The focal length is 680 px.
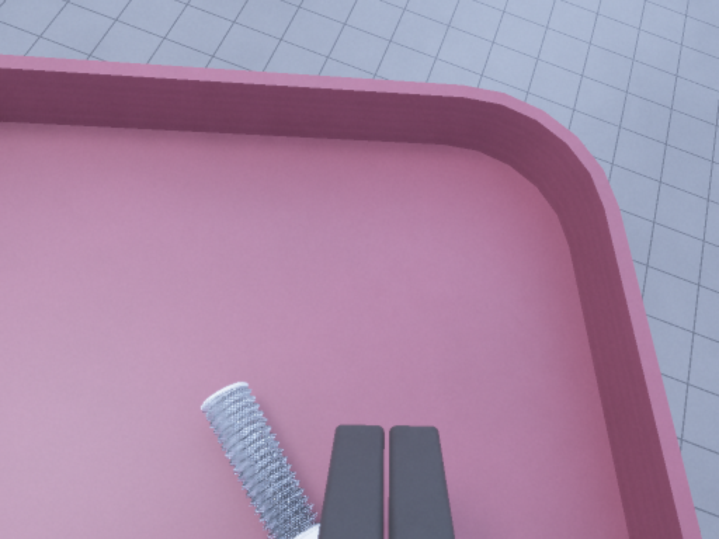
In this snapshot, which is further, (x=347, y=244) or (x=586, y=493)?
(x=347, y=244)

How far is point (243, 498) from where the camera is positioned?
0.154 meters

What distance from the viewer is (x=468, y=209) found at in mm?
198

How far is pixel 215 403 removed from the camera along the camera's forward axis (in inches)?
5.91

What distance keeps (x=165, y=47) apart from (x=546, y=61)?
4.99 inches

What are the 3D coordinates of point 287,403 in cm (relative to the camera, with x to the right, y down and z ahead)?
(-1.8, 3.3, 16.5)

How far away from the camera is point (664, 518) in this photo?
15.0 cm

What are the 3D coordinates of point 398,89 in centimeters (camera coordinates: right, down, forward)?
(1.1, -4.9, 18.6)

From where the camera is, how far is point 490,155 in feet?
0.680

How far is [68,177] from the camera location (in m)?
0.183

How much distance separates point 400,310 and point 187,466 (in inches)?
2.59

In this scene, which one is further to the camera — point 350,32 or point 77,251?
point 350,32

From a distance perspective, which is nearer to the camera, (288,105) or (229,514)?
(229,514)

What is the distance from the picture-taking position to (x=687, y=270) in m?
0.204

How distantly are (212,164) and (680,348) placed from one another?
0.464 feet

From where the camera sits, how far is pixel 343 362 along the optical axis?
0.564ft

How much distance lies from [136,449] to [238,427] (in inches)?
1.04

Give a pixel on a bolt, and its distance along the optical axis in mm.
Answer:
(260, 463), 145 mm
